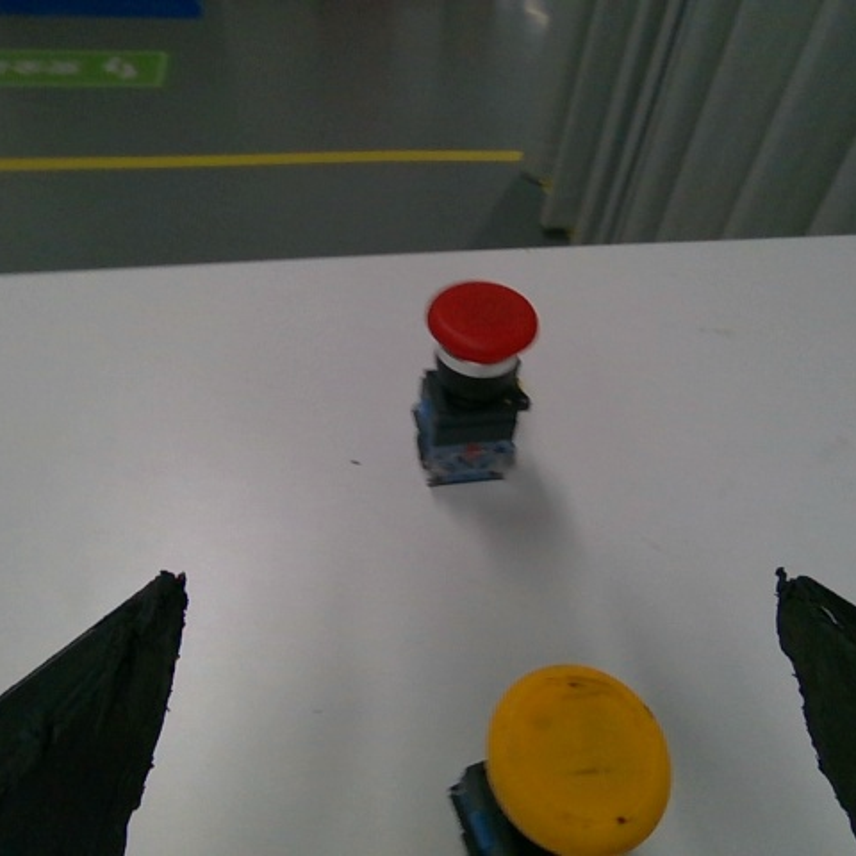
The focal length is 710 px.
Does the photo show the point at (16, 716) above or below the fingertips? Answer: Below.
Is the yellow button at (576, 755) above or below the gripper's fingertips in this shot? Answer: Below.
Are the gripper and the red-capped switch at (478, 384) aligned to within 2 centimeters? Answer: No.
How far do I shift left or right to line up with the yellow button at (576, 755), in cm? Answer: Right: 2.6 centimeters.
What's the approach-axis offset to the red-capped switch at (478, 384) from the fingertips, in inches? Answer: Approximately 5.7 inches.
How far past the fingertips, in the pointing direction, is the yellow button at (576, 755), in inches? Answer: Approximately 0.6 inches.
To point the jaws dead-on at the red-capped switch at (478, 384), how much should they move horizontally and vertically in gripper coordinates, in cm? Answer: Right: 1.5 centimeters, down: 3.7 centimeters.
